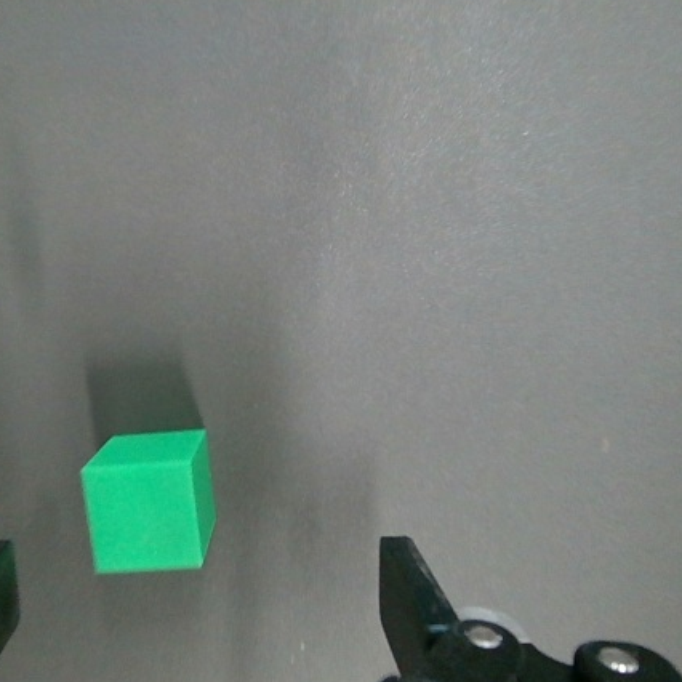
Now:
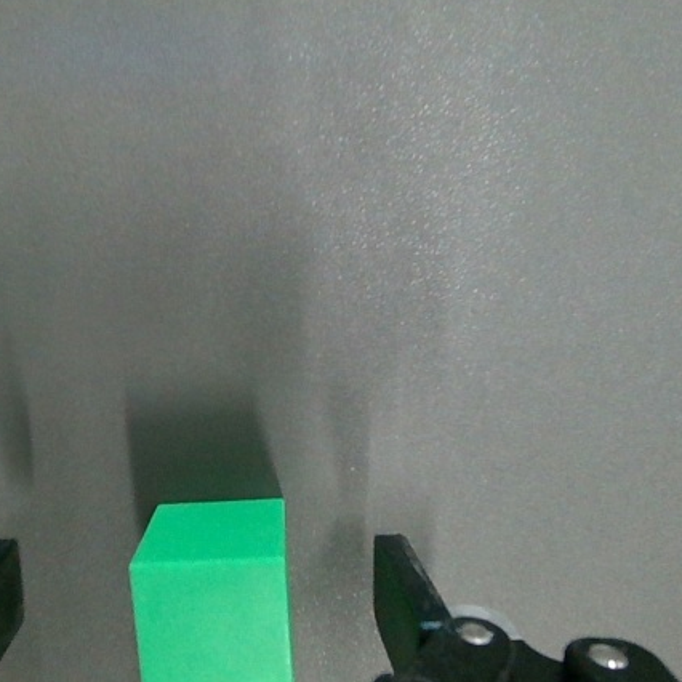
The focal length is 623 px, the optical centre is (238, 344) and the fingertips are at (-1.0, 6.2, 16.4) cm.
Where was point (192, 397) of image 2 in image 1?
[134, 354]
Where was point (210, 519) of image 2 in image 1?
[146, 443]
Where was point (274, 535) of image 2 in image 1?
[191, 448]
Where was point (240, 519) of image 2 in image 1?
[170, 441]
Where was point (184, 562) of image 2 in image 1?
[122, 466]
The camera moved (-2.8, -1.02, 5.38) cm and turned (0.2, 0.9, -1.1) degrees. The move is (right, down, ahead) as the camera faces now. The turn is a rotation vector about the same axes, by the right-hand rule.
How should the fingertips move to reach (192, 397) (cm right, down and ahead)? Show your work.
Match in image 1: (134, 354)
Lens distortion: small
With the camera's turn undone = (134, 354) rotated by (-0.2, -0.9, 1.1) degrees = (124, 354)
Shift in x = 124 − 192 = -68 px
Pixels from centre = 124 − 238 = -114 px
Depth = (focal length × move right − pixels from centre × move ahead) ÷ shift = (623 × (-2.8) − (-114) × 5.38) ÷ (-68) = (-1744.4 − (-613.32)) ÷ (-68) = -1131.08 ÷ (-68) = 16.6 cm
Right of the camera = (x − centre x) × depth ÷ focal length = (192 − 238) × 16.6 ÷ 623 = -1.2 cm
Down from the camera = (y − centre y) × depth ÷ focal length = (397 − 344) × 16.6 ÷ 623 = 1.4 cm
Offset = (right, down, depth) − fingertips = (-1.2, 1.4, 16.6) − (-1.0, 6.2, 16.4) = (-0.2, -4.8, 0.2) cm
Between the fingers? no
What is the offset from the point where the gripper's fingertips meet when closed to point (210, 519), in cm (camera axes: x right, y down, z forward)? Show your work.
Match in image 1: (146, 443)
Lens distortion: small
With the camera's turn undone = (146, 443) rotated by (-0.2, -0.9, 1.1) degrees = (134, 444)
Shift in x = 134 − 210 = -76 px
Pixels from centre = 134 − 238 = -104 px
Depth = (focal length × move right − pixels from centre × move ahead) ÷ shift = (623 × (-2.8) − (-104) × 5.38) ÷ (-76) = (-1744.4 − (-559.52)) ÷ (-76) = -1184.88 ÷ (-76) = 15.6 cm
Right of the camera = (x − centre x) × depth ÷ focal length = (210 − 238) × 15.6 ÷ 623 = -0.7 cm
Down from the camera = (y − centre y) × depth ÷ focal length = (519 − 344) × 15.6 ÷ 623 = 4.4 cm
Offset = (right, down, depth) − fingertips = (-0.7, 4.4, 15.6) − (-1.0, 6.2, 16.4) = (0.3, -1.8, -0.8) cm
Between the fingers? no
